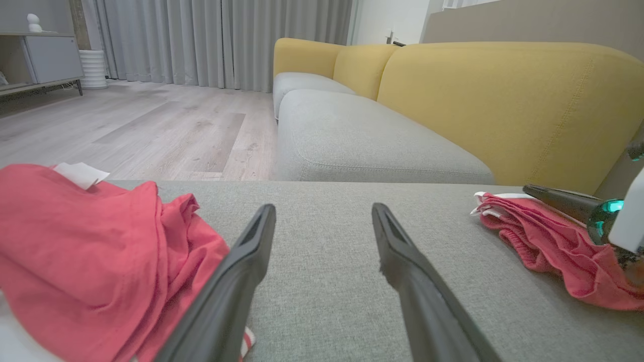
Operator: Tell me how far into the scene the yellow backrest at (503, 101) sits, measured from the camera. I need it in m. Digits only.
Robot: 0.704
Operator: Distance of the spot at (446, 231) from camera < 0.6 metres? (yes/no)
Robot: Yes
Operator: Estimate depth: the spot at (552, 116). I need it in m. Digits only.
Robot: 0.581
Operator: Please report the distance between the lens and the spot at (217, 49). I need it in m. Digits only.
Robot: 2.984
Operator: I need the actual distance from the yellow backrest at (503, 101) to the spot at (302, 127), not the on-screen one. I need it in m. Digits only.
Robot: 0.593
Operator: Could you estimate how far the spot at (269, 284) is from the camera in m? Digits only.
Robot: 0.187
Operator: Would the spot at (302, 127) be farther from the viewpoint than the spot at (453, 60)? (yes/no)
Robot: No
